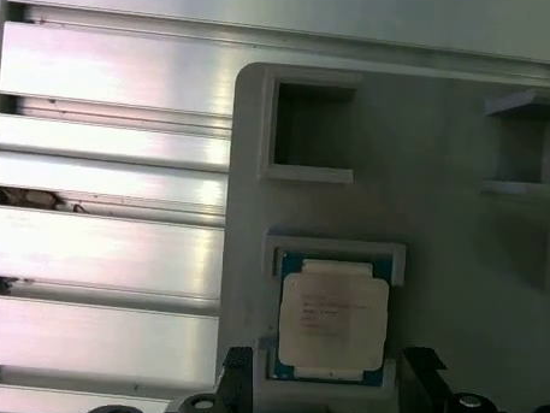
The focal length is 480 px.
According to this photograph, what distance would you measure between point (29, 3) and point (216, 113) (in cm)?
9.3

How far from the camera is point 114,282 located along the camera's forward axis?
21.5cm

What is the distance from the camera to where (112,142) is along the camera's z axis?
0.686 feet

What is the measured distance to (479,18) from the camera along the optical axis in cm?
20.0

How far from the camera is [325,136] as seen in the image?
7.86 inches

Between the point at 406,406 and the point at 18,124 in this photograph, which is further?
the point at 18,124

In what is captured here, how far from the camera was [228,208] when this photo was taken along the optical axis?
0.667 feet

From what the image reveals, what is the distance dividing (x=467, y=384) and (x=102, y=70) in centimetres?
21.0

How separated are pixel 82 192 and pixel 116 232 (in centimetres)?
2.3

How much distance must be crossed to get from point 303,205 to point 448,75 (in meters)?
0.086

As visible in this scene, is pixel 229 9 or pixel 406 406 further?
pixel 229 9

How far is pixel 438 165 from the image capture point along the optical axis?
20.0 centimetres

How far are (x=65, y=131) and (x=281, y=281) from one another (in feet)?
0.371

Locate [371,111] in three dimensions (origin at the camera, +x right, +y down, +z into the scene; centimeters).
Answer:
(4.1, -4.0, 19.8)

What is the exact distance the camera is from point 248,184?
0.663 ft

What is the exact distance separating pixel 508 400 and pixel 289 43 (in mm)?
185

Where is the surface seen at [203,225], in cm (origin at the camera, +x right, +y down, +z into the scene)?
(-3.1, 0.8, 21.1)

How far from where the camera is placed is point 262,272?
0.647ft

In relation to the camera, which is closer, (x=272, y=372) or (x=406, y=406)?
(x=406, y=406)

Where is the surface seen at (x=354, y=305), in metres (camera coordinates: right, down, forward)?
(0.032, 0.039, 0.192)

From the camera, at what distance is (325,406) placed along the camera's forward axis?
0.211 meters
